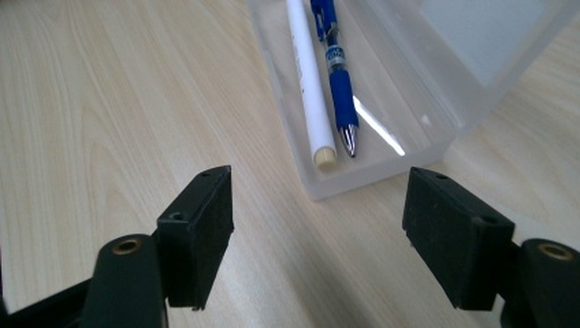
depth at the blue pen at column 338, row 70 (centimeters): 17.2
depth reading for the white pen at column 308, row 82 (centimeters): 17.3
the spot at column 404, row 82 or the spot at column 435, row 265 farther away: spot at column 404, row 82
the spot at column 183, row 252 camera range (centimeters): 6.7
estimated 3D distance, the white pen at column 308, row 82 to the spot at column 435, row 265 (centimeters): 12.2
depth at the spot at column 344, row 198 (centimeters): 14.8
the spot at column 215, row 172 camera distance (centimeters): 9.3
